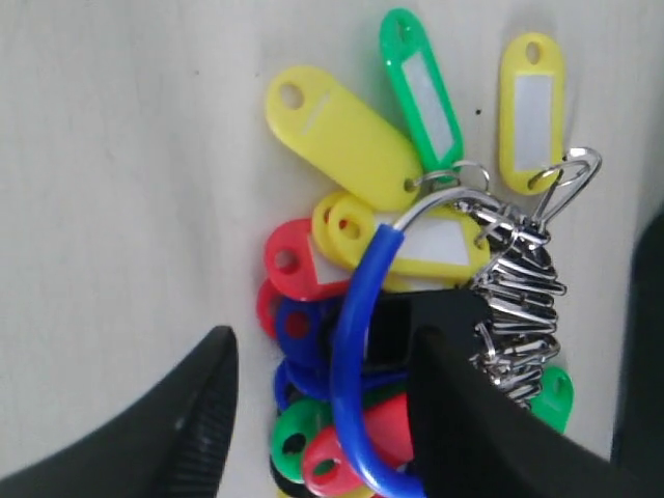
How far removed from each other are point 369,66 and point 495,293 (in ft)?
0.246

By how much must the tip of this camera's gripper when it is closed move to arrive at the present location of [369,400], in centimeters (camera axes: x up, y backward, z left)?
(-1.3, -1.2, -1.1)

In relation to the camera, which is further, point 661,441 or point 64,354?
point 661,441

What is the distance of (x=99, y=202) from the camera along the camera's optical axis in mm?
114

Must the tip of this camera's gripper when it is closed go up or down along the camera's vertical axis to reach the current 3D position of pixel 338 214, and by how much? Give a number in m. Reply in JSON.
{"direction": "up", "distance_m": 0.035}

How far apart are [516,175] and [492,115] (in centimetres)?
2.0

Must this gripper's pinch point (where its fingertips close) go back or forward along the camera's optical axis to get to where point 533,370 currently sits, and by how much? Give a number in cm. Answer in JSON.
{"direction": "forward", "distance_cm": 4.3}

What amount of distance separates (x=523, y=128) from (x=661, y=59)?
0.069 m

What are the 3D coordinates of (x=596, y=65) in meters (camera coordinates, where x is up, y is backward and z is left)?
(0.053, -0.170, -0.087)

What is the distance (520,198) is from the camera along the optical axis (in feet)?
0.540

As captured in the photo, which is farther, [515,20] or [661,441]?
[661,441]

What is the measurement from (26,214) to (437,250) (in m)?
0.096

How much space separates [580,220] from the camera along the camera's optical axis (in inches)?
7.07

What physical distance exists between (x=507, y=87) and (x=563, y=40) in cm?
2.7

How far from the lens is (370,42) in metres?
0.135

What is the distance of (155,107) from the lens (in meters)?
0.116

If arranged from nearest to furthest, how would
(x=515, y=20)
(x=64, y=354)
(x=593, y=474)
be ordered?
(x=593, y=474), (x=64, y=354), (x=515, y=20)

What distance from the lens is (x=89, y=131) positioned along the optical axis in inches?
4.38

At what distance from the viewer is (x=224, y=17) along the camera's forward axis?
0.118 metres

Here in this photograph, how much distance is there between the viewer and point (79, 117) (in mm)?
110

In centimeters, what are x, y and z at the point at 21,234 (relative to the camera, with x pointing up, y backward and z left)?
(-0.1, -10.9, 6.5)

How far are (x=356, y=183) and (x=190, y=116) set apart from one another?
4.3 cm

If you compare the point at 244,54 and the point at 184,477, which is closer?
the point at 184,477

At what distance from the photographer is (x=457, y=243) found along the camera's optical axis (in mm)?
139

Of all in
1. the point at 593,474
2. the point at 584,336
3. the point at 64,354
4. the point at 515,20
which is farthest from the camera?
the point at 584,336

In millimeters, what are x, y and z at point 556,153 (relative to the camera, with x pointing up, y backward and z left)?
(24, -162, -71)

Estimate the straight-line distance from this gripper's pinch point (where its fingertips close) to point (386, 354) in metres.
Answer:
0.017
